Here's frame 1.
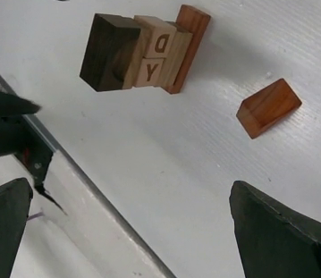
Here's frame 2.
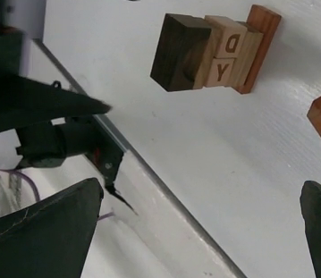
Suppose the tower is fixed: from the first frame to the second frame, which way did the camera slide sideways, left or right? left
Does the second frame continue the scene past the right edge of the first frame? no
